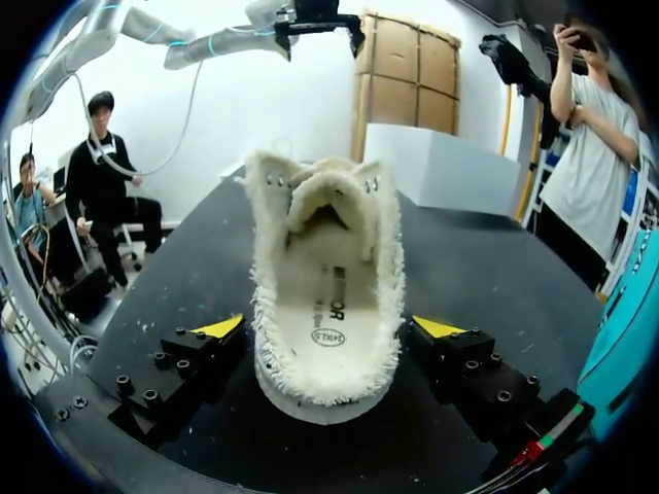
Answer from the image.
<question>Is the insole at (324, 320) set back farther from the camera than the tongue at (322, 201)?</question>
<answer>nope</answer>
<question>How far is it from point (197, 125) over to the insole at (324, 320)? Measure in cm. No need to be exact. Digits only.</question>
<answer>170</answer>
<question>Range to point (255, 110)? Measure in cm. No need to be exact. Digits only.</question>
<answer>122</answer>
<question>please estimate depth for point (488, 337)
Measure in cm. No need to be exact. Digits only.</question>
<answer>6</answer>
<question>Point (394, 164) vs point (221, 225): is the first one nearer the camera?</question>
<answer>nope</answer>
